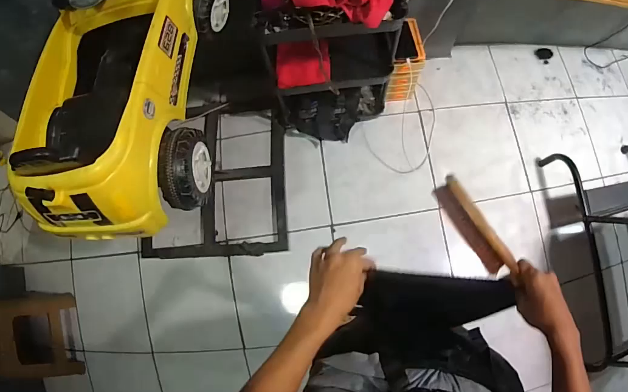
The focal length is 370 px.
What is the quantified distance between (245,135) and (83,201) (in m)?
0.942

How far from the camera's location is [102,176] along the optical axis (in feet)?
1.733

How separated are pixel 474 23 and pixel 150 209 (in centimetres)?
136.3

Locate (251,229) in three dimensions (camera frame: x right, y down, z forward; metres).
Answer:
(-0.225, 0.119, 1.330)

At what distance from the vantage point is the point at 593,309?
3.323 ft

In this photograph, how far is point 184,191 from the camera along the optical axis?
0.649 m

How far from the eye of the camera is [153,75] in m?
0.590

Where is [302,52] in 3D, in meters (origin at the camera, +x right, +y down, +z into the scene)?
(-0.051, -0.467, 1.167)

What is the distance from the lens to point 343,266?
473 millimetres

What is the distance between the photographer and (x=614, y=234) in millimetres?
1207

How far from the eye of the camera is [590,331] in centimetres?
101.4

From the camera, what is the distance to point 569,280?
3.693 feet

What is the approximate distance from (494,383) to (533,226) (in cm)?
105.8

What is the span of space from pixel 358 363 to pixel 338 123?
40.61 inches

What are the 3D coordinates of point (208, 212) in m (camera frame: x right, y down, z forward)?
(-0.404, 0.062, 1.377)

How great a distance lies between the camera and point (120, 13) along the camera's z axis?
0.718 m
